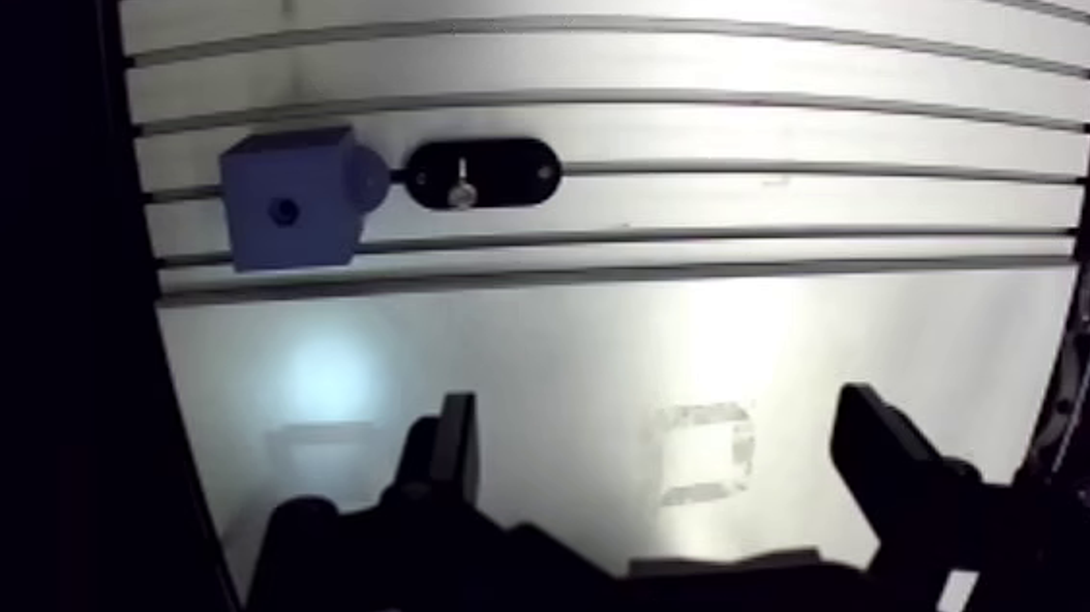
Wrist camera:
Does the black holder have a width larger than 2.8 centimetres?
[A] Yes
[B] No
A
How much distance separates the camera from the black holder?
[A] 27.4 centimetres
[B] 48.7 centimetres
B
Give me the longest visible dimension of the black holder.
[A] 11.1 centimetres
[B] 6.6 centimetres
A
